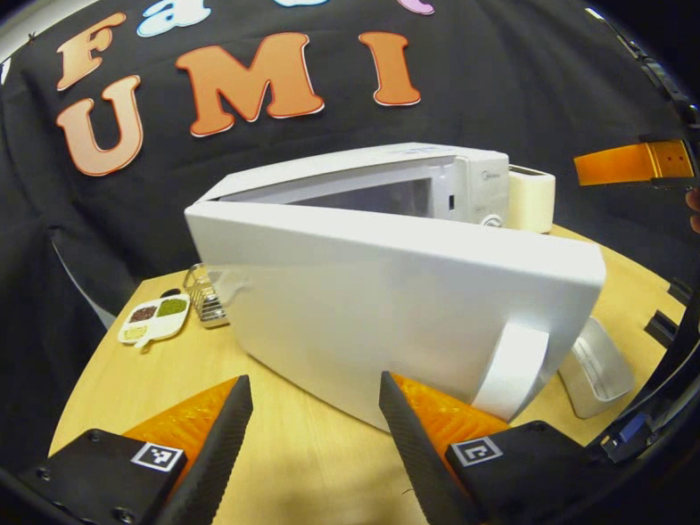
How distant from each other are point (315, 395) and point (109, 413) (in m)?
0.342

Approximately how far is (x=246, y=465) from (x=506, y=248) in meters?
0.348

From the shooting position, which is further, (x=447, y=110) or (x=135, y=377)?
(x=447, y=110)

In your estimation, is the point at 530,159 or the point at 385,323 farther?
the point at 530,159

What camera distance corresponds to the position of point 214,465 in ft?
0.224

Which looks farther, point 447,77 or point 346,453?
point 447,77

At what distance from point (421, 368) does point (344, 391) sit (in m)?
0.123

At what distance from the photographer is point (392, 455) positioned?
0.243 meters

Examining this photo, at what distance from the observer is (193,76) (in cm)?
55.0

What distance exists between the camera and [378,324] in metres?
0.167

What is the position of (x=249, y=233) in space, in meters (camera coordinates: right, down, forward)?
(-0.078, -0.025, 0.211)

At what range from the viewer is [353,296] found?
169 mm

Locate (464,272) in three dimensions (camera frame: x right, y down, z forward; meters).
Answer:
(0.049, 0.005, 0.116)

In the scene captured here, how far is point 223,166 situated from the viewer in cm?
72.2

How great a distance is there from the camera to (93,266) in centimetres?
76.3

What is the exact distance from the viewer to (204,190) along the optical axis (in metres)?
0.739

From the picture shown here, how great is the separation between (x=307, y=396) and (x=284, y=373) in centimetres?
4.9

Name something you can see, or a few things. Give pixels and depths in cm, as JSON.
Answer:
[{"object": "swung-out microwave door", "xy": [395, 308], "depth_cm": 15.2}]
